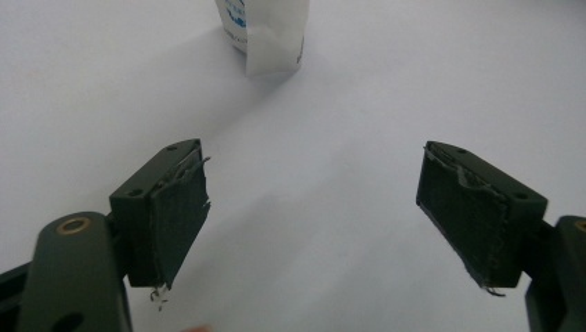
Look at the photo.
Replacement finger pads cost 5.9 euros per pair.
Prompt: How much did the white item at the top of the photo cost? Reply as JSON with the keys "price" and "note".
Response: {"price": null, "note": "The photo can't show what it cost."}

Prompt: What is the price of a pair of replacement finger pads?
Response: 5.9 euros

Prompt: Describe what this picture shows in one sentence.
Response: Two dark gripper fingers with frayed pads are held apart over a plain white surface, with part of a white item with blue printing at the top edge.

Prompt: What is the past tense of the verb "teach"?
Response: It is "taught".

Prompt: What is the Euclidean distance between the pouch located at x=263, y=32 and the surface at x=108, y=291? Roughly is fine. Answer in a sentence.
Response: The distance is about 13 cm.

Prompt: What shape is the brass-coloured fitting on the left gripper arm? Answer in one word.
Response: Round

